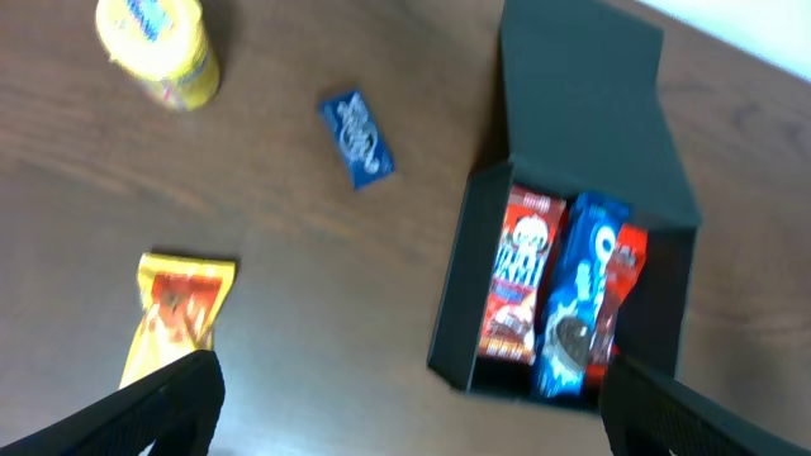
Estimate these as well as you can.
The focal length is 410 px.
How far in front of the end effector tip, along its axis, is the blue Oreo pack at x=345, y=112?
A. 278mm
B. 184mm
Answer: A
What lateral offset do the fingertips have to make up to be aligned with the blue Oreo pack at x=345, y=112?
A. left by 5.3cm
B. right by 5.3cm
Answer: A
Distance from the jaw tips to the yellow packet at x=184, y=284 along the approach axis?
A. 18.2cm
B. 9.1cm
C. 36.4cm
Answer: A
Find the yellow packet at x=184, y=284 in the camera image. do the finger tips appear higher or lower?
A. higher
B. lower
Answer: B
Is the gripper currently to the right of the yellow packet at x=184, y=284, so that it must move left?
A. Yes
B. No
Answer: A
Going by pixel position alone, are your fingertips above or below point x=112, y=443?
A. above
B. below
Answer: A
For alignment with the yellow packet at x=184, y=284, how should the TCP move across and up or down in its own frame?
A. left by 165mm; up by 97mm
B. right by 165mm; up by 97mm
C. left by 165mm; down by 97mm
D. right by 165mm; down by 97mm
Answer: C
